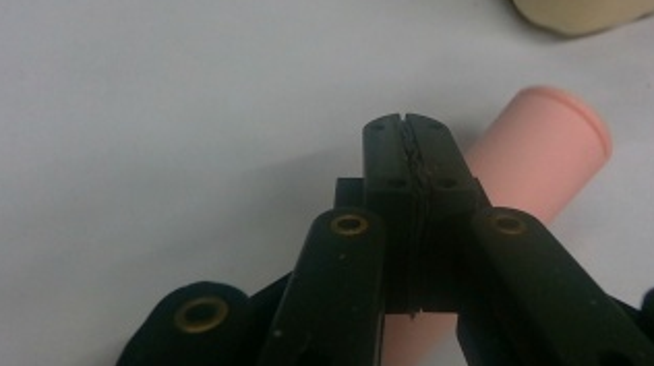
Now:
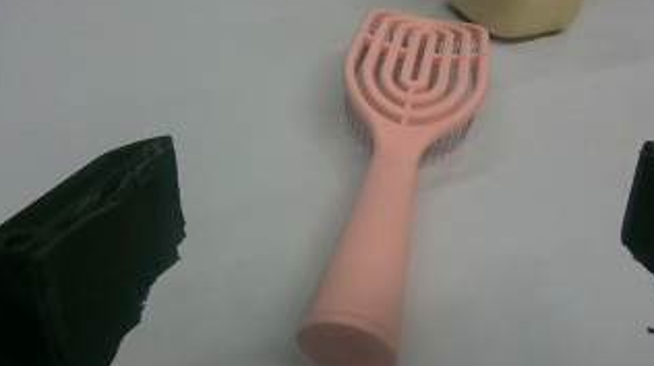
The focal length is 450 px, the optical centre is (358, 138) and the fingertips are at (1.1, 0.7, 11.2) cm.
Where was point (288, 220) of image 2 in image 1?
out of view
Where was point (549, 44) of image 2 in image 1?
[639, 35]
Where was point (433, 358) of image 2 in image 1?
out of view
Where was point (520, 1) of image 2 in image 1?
out of view
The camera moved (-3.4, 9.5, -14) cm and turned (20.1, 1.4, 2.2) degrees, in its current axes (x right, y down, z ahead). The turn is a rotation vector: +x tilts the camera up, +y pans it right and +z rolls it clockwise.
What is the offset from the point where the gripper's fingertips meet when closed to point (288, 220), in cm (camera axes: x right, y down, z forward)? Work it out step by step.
In image 1: out of view, so can't triangulate
Depth ~ 19.5 cm
Right of the camera = (x - centre x) * depth / focal length = (288 - 358) * 19.5 / 450 = -3.0 cm
Down from the camera = (y - centre y) * depth / focal length = (220 - 138) * 19.5 / 450 = 3.6 cm
Offset = (right, down, depth) - fingertips = (-3.0, 3.6, 19.5) - (1.1, 0.7, 11.2) = (-4.1, 2.9, 8.3) cm
Between the fingers? no
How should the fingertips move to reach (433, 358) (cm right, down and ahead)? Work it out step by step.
In image 1: out of view, so can't triangulate
Depth ~ 15.5 cm
Right of the camera = (x - centre x) * depth / focal length = (433 - 358) * 15.5 / 450 = 2.6 cm
Down from the camera = (y - centre y) * depth / focal length = (358 - 138) * 15.5 / 450 = 7.6 cm
Offset = (right, down, depth) - fingertips = (2.6, 7.6, 15.5) - (1.1, 0.7, 11.2) = (1.5, 6.9, 4.3) cm
Between the fingers? no
